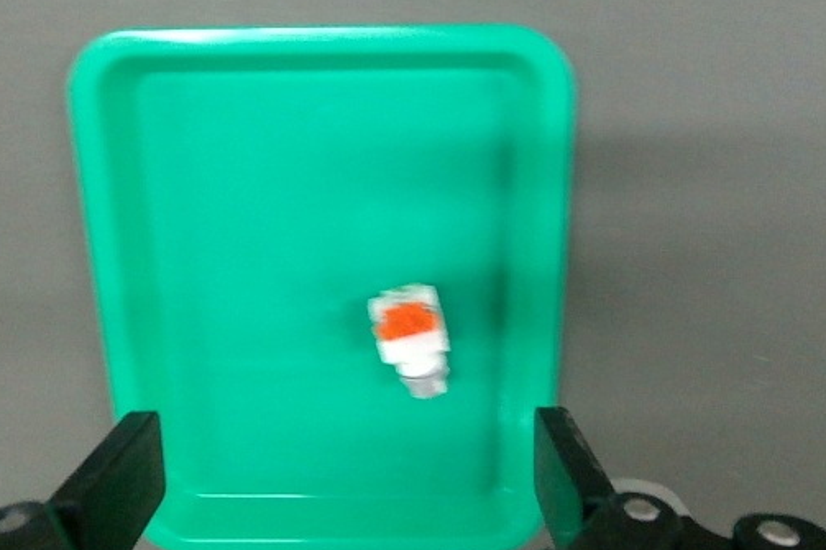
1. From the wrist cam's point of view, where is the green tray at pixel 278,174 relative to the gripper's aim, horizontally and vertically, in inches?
2.2 inches to the left / 2.5 inches up
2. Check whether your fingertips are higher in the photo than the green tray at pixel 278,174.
no
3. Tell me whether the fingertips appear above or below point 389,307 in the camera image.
below
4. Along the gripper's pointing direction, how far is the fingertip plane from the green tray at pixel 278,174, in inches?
8.3 inches
